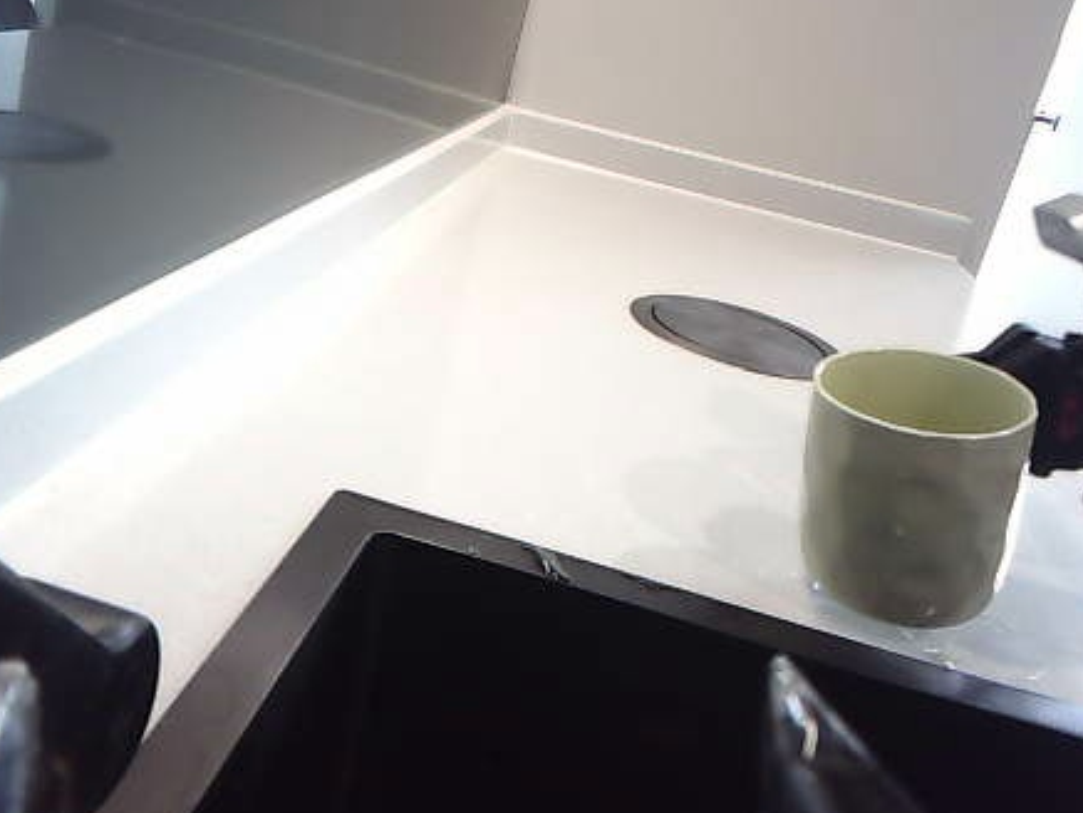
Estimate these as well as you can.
Length of the mug at [915, 487]? Reply in plain English. I'd guess 122 mm.
So how far away from us is the sink at [506, 705] in this picture? Reply in plain English. Its depth is about 465 mm.
At what distance from the camera does the mug at [915, 487] appear? Reply in plain English. That's 449 mm.
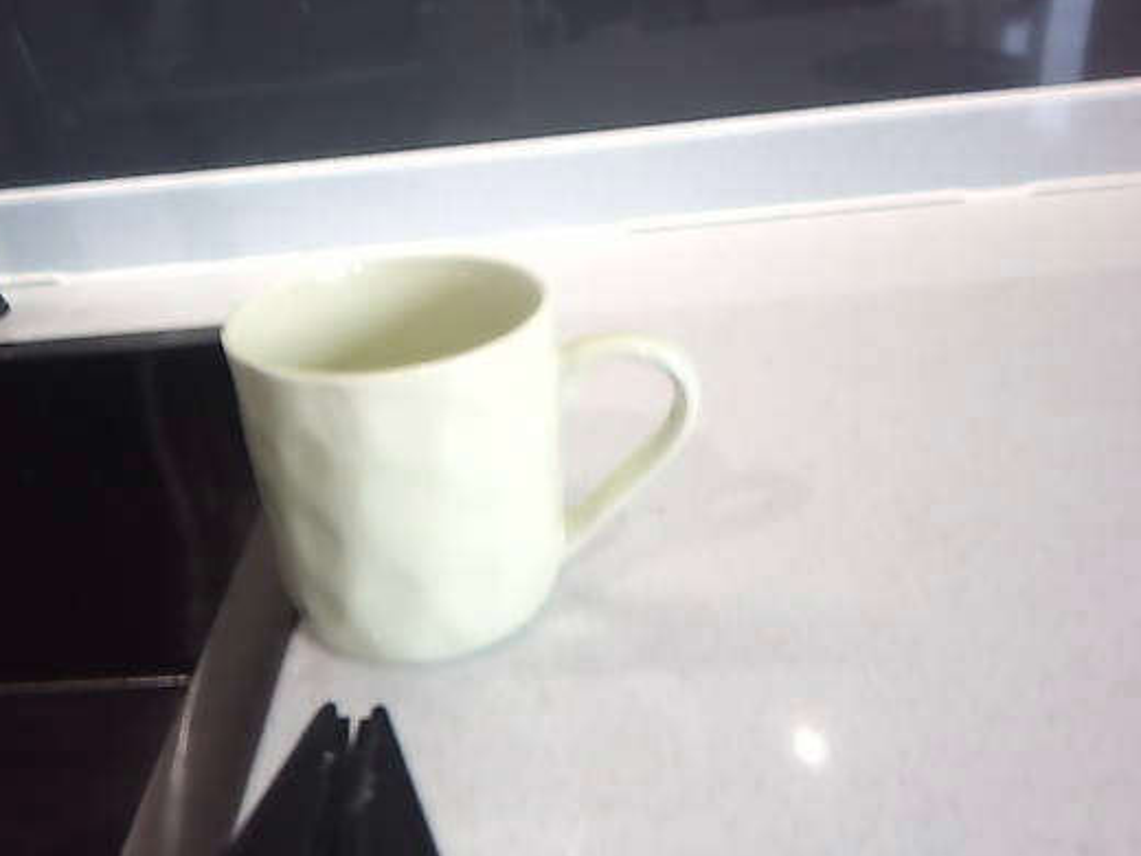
So how far away from us is the mug at [409, 464] in this picture? Reply in plain English. Its depth is about 241 mm.
